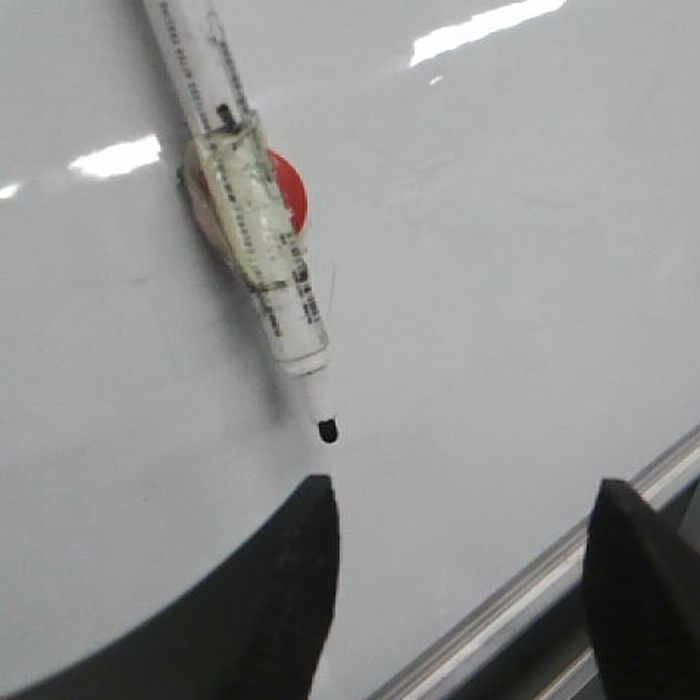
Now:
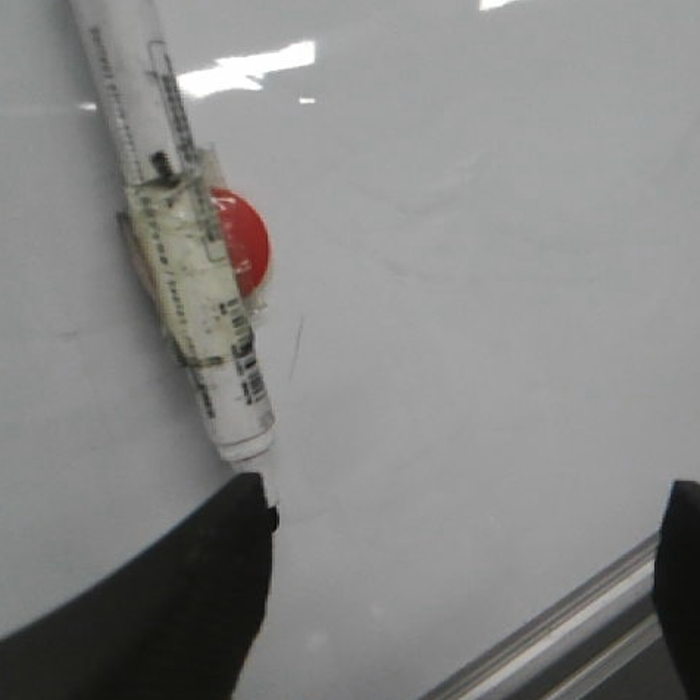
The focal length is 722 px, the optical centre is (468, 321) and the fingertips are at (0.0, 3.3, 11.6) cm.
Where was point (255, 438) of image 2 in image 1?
[315, 354]
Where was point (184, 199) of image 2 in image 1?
[245, 144]
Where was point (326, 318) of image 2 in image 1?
[358, 263]
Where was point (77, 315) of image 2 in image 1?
[144, 264]
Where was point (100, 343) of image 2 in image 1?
[166, 289]
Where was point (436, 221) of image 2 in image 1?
[441, 179]
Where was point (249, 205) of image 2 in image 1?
[288, 162]
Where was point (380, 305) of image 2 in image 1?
[401, 252]
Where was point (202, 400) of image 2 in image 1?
[269, 322]
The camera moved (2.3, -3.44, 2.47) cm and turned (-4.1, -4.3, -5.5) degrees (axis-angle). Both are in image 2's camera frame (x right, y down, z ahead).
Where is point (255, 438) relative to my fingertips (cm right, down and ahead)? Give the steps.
In image 1: (315, 354)
Lens distortion: small
With the camera's turn undone = (315, 354) rotated by (4.1, 4.3, 5.5) degrees = (371, 290)
Disparity in y = 290 - 438 = -148 px
Pixels from centre = 290 - 321 = -31 px
Depth = (focal length · move down - pixels from centre · move ahead) / disparity = (722 · (-3.44) - (-31) · 2.47) / (-148) = (-2483.68 - (-76.57)) / (-148) = -2407.11 / (-148) = 16.3 cm
Right of the camera = (x - centre x) · depth / focal length = (255 - 468) · 16.3 / 722 = -4.8 cm
Down from the camera = (y - centre y) · depth / focal length = (438 - 321) · 16.3 / 722 = 2.6 cm
From the fingertips = (right, down, depth) - fingertips = (-4.8, 2.6, 16.3) - (0.0, 3.3, 11.6) = (-4.8, -0.7, 4.7) cm
Would the fingertips close on that exact spot? no
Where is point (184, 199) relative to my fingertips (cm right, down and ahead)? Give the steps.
In image 1: (245, 144)
Lens distortion: small
With the camera's turn undone = (245, 144) rotated by (4.1, 4.3, 5.5) degrees = (319, 74)
Disparity in x = 319 - 184 = 135 px
Pixels from centre = 319 - 468 = -149 px
Depth = (focal length · move right - pixels from centre · move ahead) / disparity = (722 · 2.3 - (-149) · 2.47) / 135 = (1660.6 - (-368.03)) / 135 = 2028.63 / 135 = 15.0 cm
Right of the camera = (x - centre x) · depth / focal length = (184 - 468) · 15.0 / 722 = -5.9 cm
Down from the camera = (y - centre y) · depth / focal length = (199 - 321) · 15.0 / 722 = -2.5 cm
From the fingertips = (right, down, depth) - fingertips = (-5.9, -2.5, 15.0) - (0.0, 3.3, 11.6) = (-5.9, -5.8, 3.4) cm
Would the fingertips close on that exact spot? no
